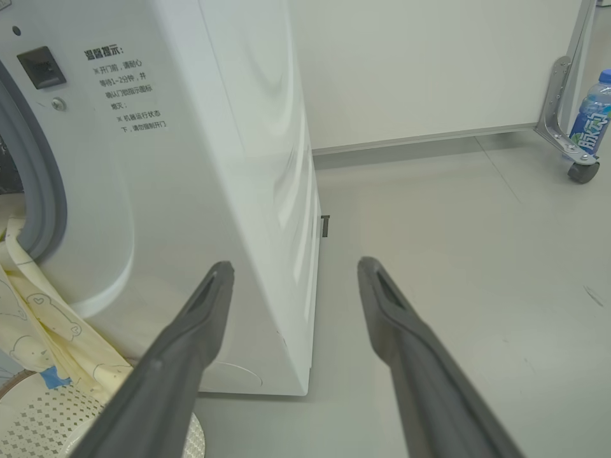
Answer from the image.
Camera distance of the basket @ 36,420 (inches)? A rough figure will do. 17 in
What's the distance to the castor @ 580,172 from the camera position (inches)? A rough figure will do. 28 in
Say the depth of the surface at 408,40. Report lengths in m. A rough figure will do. 0.67 m
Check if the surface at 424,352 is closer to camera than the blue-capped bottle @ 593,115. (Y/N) Y
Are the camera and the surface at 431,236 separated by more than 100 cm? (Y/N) N
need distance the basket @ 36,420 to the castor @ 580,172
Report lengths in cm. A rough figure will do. 114 cm
